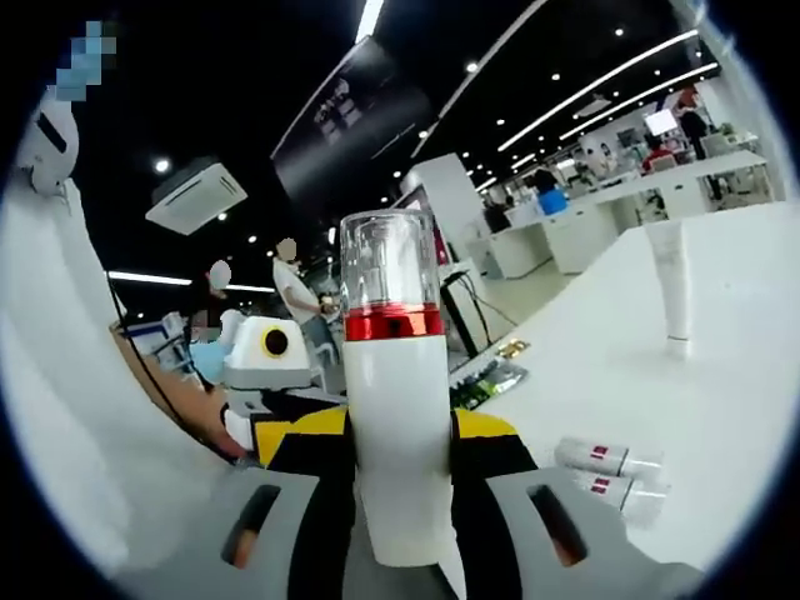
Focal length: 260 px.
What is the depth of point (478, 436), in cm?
7.9
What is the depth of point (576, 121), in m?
3.791
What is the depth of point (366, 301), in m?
0.091
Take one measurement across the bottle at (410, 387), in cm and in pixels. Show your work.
Actual size: about 3.7 cm
Edge pixels: (347, 391), (447, 385)
Apparent size = sqrt((447 - 347)^2 + (391 - 385)^2) = 100 px
